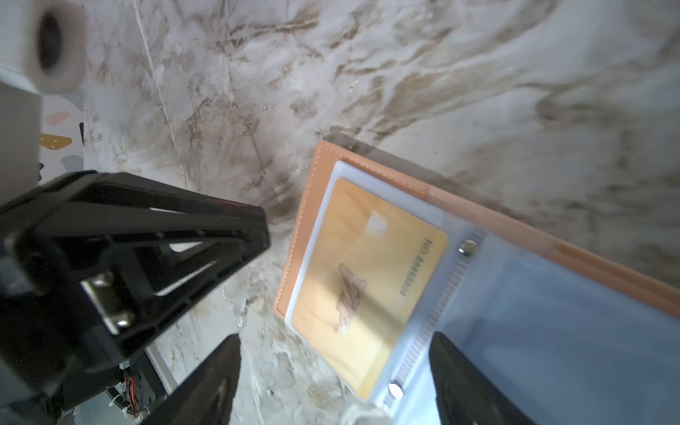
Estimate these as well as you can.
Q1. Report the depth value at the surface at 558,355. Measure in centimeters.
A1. about 8 cm

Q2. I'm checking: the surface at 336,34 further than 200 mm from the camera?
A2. no

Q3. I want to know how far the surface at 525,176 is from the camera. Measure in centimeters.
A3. about 8 cm

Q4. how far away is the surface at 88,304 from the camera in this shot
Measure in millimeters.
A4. about 92 mm

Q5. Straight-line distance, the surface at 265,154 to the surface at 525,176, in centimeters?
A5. about 14 cm

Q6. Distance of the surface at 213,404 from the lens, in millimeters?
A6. about 76 mm

